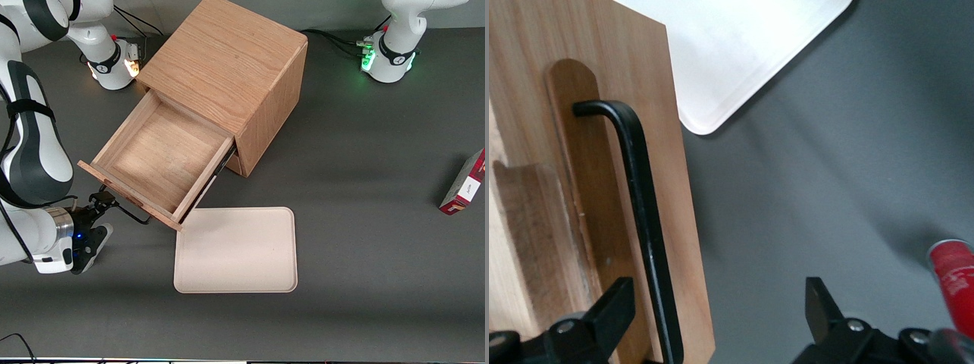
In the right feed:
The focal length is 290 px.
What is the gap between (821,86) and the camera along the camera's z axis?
0.343 m

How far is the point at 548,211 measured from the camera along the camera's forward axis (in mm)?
137

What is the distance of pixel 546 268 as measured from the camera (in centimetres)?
13.6

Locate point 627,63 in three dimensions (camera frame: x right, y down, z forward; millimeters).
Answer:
(-68, -75, 183)

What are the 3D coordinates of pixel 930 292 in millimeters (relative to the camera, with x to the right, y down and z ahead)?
(241, 137, 357)

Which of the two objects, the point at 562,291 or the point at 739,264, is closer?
the point at 562,291

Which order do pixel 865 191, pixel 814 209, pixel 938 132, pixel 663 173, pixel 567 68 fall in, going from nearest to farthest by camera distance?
pixel 567 68
pixel 663 173
pixel 938 132
pixel 865 191
pixel 814 209

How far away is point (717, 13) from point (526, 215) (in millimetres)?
333

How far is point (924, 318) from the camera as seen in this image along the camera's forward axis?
367mm

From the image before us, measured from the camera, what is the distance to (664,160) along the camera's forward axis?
217mm

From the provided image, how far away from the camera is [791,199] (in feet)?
1.280

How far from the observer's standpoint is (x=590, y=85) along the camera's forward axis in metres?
0.151

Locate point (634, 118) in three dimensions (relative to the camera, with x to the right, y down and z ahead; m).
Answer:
(-0.048, -0.030, 0.138)

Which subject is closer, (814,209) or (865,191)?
(865,191)

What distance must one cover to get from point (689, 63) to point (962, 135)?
332 millimetres

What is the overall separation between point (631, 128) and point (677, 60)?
0.971 ft

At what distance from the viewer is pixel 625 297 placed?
5.07 inches

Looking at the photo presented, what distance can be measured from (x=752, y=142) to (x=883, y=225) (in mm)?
195

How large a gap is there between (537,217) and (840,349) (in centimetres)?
13.4

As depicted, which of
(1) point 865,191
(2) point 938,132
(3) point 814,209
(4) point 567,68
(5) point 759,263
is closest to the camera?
(4) point 567,68

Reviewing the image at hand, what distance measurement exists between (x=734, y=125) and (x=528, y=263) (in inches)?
11.84

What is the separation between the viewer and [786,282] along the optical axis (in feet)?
1.392

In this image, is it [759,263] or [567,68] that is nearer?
[567,68]
